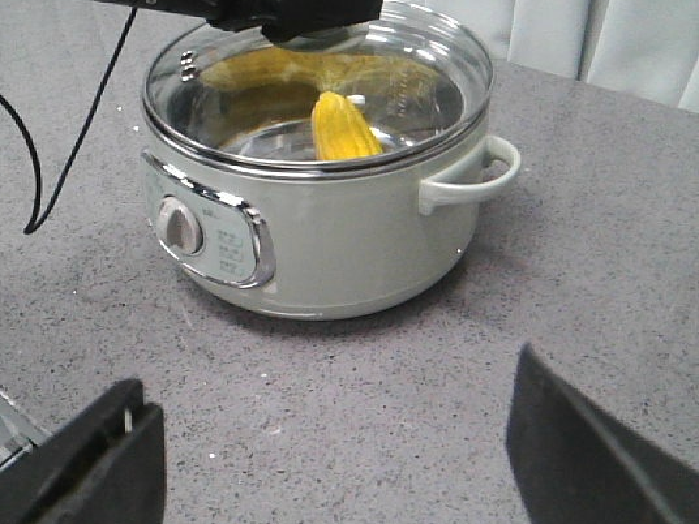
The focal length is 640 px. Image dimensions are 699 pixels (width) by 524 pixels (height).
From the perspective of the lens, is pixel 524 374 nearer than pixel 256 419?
Yes

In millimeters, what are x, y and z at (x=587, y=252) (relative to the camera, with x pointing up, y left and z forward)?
(8, -187, 517)

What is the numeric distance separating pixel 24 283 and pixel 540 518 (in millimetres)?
469

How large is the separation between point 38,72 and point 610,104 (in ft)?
2.130

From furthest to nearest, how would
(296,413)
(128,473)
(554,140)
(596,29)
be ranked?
(596,29) → (554,140) → (296,413) → (128,473)

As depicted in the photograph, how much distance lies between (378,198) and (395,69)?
0.192m

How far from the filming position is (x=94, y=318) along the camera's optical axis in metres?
0.457

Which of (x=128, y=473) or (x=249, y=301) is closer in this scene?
(x=128, y=473)

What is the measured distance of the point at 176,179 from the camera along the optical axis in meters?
0.387

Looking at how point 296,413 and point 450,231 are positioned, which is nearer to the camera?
point 296,413

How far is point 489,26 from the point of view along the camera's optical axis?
75.5cm

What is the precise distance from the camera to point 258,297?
0.415 m

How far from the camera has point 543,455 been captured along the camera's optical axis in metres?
0.102

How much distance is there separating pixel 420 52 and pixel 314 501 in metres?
0.335

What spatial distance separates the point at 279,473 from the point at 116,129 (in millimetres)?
431

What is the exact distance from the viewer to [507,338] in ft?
1.471

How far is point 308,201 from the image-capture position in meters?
0.363

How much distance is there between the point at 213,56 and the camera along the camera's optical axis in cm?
49.3

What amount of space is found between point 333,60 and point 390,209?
0.208 meters

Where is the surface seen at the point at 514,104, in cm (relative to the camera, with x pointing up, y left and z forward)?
(16.8, -17.5, 69.2)

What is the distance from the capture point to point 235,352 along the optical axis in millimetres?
435

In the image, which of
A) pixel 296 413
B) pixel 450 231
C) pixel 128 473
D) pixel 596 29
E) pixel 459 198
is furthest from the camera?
pixel 596 29

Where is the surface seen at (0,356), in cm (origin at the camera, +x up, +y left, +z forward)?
(-6.4, 23.6, 43.0)
